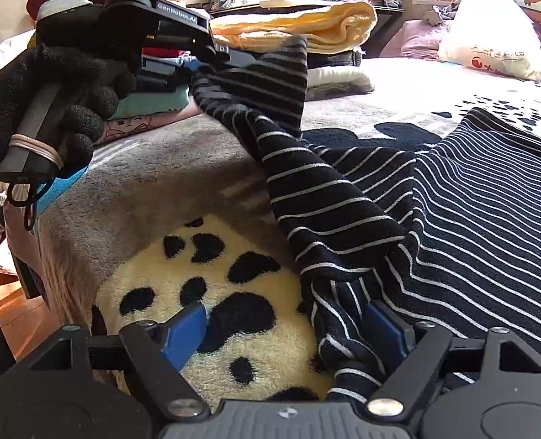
[INFO] closer to viewer the striped garment seen at (518, 213) vs the bed seen at (180, 176): striped garment
[INFO] viewer distance to point (348, 380) (millimetres): 105
[INFO] point (109, 134) z distance from camera (millimetres): 377
[INFO] distance between the bed seen at (180, 176) and the striped garment seen at (518, 213) (millimetres): 261
